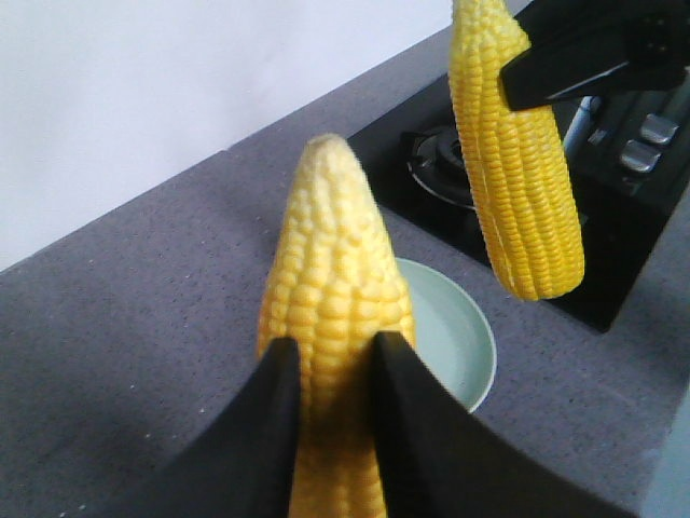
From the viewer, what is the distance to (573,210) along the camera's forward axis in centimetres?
26.9

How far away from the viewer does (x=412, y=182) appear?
690 millimetres

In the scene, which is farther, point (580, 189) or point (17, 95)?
point (580, 189)

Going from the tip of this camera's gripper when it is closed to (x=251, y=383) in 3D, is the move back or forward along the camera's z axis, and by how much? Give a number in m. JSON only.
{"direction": "back", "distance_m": 0.026}

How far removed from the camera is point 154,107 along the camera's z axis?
61.2cm

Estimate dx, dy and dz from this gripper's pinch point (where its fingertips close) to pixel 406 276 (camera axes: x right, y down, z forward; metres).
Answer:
(0.079, 0.011, 0.454)

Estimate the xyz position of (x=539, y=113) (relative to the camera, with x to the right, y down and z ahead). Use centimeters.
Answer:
(9.7, -5.9, 25.3)

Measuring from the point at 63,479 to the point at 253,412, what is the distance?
0.41 m

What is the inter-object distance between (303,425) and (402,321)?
4.3 cm

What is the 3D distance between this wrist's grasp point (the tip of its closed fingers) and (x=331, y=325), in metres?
0.02

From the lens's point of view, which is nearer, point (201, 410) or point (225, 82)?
point (201, 410)

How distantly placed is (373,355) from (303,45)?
73.1 centimetres

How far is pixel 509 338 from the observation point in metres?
0.54

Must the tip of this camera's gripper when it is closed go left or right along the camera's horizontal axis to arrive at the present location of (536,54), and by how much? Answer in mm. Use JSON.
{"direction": "right", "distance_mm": 90}

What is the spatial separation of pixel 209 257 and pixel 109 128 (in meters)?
0.18

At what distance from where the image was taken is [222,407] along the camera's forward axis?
46.7 centimetres

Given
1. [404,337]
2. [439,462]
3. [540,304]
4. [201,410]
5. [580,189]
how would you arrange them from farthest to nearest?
[580,189], [540,304], [201,410], [404,337], [439,462]

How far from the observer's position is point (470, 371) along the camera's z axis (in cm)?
49.7

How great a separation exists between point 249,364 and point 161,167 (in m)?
0.29

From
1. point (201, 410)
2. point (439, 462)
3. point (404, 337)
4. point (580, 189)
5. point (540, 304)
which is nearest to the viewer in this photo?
point (439, 462)

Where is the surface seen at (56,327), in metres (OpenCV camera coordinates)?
(-0.261, 0.083, 0.503)

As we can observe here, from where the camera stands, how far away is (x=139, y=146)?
622 mm

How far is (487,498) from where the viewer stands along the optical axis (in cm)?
6.0

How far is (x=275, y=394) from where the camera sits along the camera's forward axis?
89mm

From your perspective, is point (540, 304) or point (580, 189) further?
point (580, 189)

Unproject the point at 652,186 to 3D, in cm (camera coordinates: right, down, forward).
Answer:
(42.3, -7.0, 71.2)

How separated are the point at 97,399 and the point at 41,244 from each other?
0.707 feet
